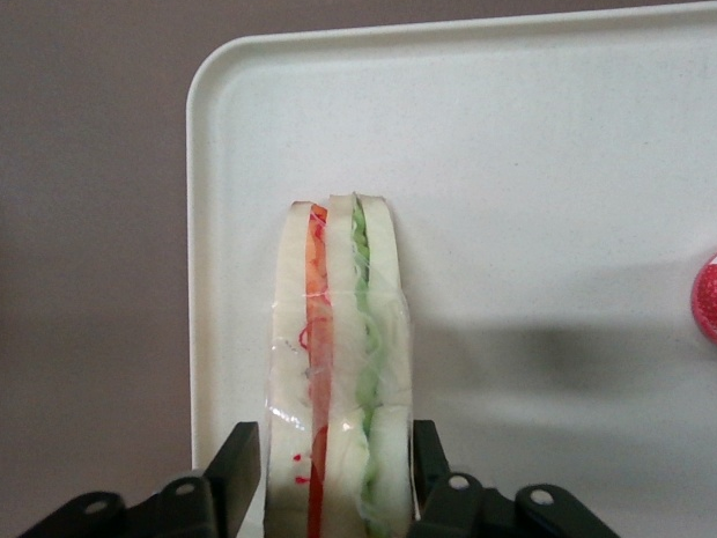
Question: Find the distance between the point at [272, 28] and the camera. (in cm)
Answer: The scene depth at the point at [272, 28] is 22.3 centimetres.

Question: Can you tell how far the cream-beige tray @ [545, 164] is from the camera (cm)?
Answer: The depth of the cream-beige tray @ [545, 164] is 19.8 centimetres.

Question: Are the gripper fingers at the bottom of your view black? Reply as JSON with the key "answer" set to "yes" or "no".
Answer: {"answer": "yes"}

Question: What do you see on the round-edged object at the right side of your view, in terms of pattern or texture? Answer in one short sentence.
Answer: It has small pale speckles over its surface.

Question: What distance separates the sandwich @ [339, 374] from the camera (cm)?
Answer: The depth of the sandwich @ [339, 374] is 13.9 centimetres.

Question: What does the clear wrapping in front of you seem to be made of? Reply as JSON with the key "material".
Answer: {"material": "plastic"}

